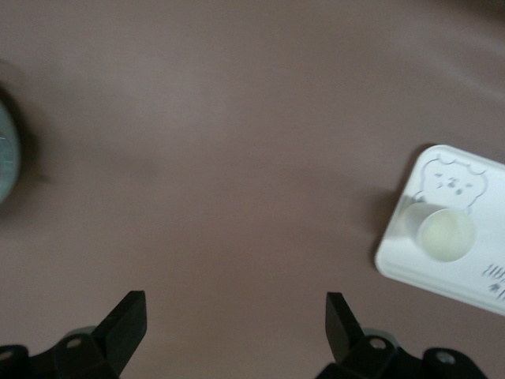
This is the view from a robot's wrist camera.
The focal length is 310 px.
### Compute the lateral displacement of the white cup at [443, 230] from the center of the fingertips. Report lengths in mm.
right 259

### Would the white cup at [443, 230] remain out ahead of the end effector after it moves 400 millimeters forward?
no

